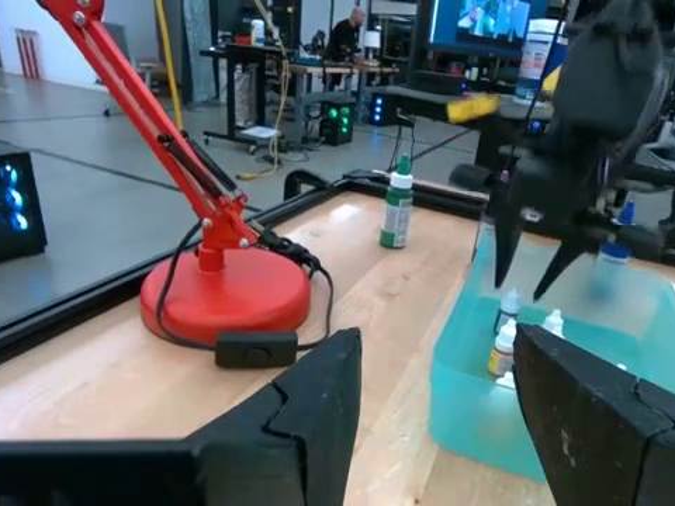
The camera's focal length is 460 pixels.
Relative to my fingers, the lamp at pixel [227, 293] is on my left.
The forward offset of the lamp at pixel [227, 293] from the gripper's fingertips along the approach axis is 0.267 m.
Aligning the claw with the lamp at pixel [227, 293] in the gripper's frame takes 0.156 m to the left and 0.110 m down.
